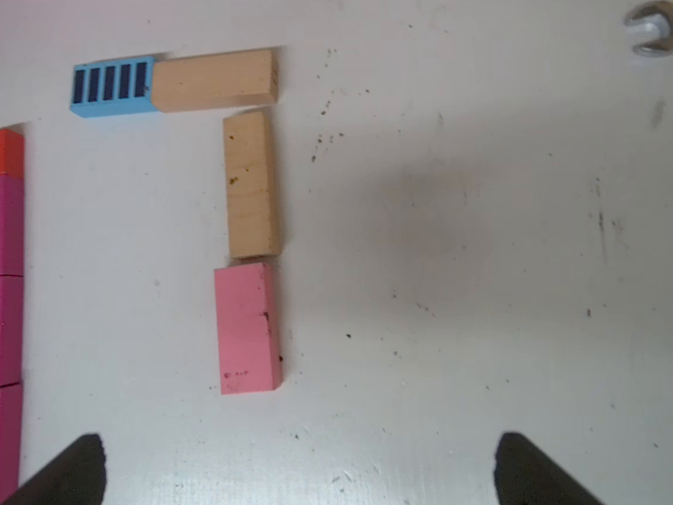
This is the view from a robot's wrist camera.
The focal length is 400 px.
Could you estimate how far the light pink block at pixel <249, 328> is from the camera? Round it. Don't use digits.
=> twenty centimetres
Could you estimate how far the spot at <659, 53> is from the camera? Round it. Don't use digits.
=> twenty-two centimetres
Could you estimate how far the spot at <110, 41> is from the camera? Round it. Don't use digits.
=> twenty-five centimetres
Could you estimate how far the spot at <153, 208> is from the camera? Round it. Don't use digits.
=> twenty-three centimetres
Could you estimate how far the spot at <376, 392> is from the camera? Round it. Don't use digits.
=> twenty-one centimetres
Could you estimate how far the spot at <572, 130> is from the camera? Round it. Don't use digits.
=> twenty-two centimetres
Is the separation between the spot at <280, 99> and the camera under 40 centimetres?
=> yes
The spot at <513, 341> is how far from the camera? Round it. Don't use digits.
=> twenty-one centimetres
